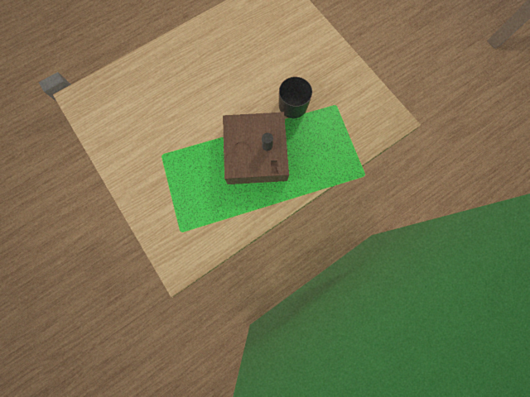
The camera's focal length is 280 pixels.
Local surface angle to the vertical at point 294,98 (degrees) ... 90
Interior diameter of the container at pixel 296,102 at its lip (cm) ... 9
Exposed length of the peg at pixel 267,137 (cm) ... 5
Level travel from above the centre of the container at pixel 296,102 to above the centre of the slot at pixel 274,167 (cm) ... 23
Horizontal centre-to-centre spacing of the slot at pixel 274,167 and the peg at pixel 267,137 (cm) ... 6
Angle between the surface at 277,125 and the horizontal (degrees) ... 0
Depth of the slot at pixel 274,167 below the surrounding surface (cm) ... 1
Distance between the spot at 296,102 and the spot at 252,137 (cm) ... 20
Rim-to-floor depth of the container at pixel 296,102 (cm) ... 7
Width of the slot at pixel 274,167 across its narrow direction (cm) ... 2
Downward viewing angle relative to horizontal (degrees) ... 77
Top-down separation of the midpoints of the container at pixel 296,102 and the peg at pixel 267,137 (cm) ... 18
